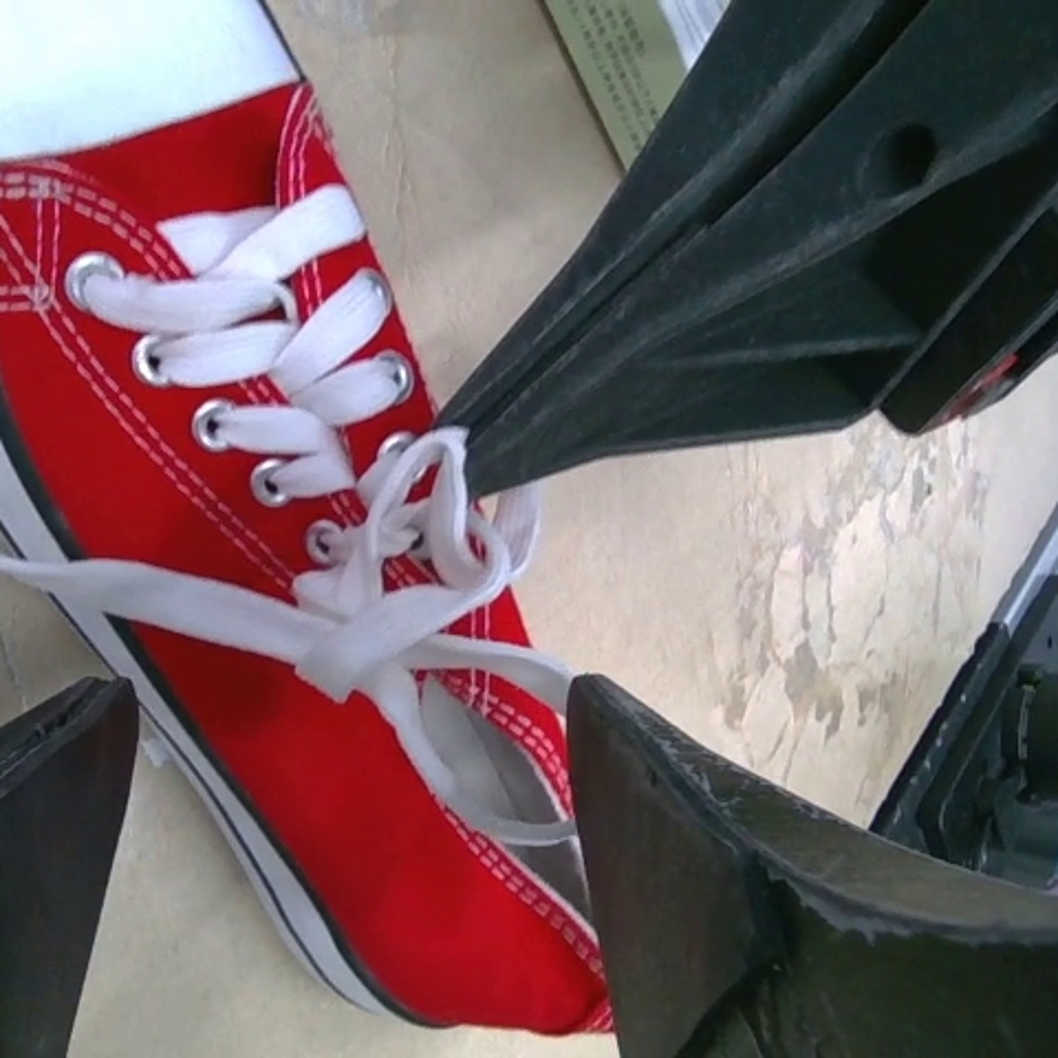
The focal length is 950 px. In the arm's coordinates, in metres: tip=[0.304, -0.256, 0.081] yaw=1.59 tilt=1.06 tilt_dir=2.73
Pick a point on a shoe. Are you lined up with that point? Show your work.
Shoe: pixel (166, 373)
Spot straight below the gripper: (336, 696)
Gap right in the picture ≈ -0.018 m
Gap up in the picture ≈ 0.055 m
Picture right, in the arm's axes = (cos(yaw), sin(yaw)) = (cos(1.59), sin(1.59)) = (-0.019, 1.000)
Picture up, in the arm's axes = (-sin(yaw), cos(yaw)) = (-1.000, -0.019)
Move = gap right × picture right + gap up × picture up = -0.018 × (-0.019, 1.000) + 0.055 × (-1.000, -0.019) = (-0.055, -0.019) m
Target = tip + move = (0.304, -0.256) + (-0.055, -0.019) = (0.249, -0.275) m
Distance to move = √((-0.055)² + (-0.019)²) = 0.058 m
Lined up (within 0.02 m)? 0.058 ≥ 0.02, so no
